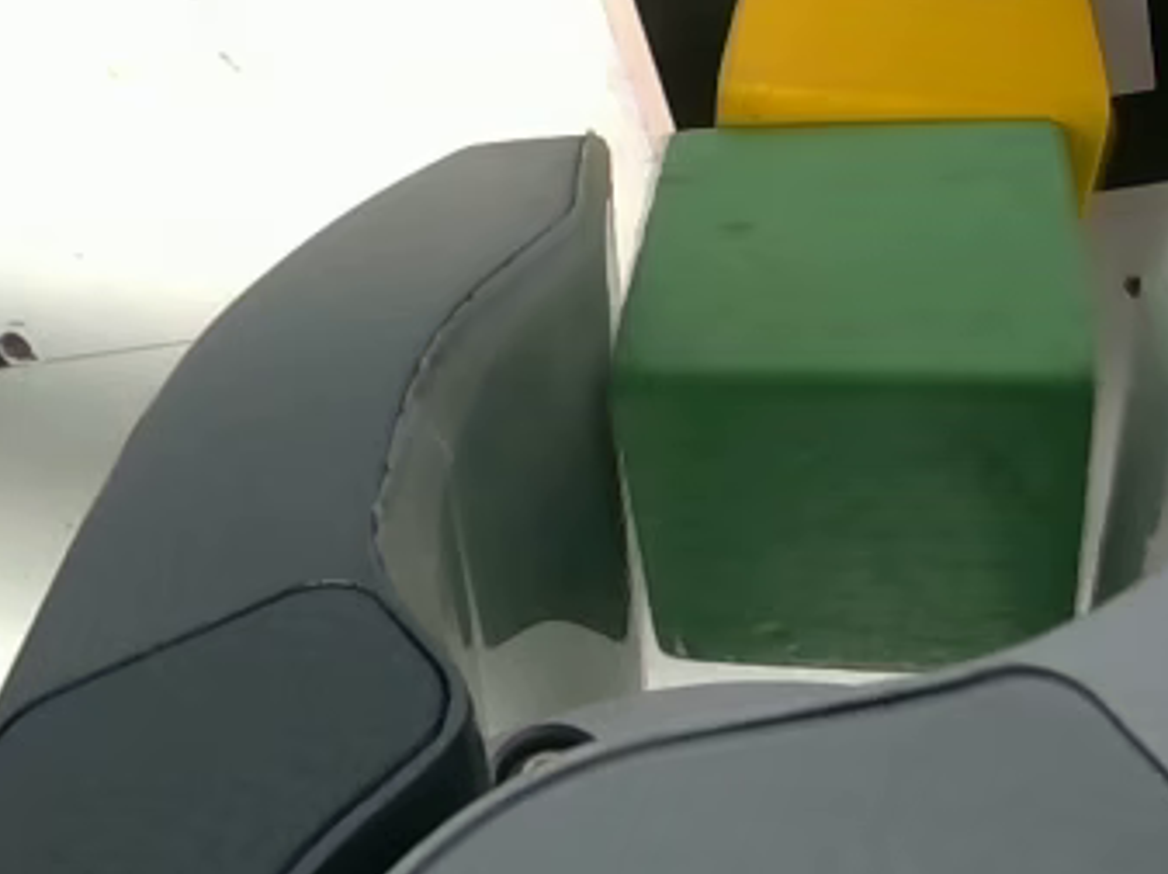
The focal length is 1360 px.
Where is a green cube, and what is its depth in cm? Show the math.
Position in the image: (857, 324)
Opposite edges: (615, 395), (1093, 395)
Size in the image = 1093 - 615 = 478 px
True size ≈ 3.8 cm
Depth = focal length × true size / size in the image = 1360 × 3.8 / 478 = 10.8 cm
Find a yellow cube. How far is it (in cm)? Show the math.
Position in the image: (850, 32)
Opposite edges: (741, 9), (1108, 84)
Size in the image = √((1108 - 741)² + (84 - 9)²) = 375 px
True size ≈ 4.1 cm
Depth = focal length × true size / size in the image = 1360 × 4.1 / 375 = 14.9 cm
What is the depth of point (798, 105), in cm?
14.2
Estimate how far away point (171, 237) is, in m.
0.277
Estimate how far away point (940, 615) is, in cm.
12.0
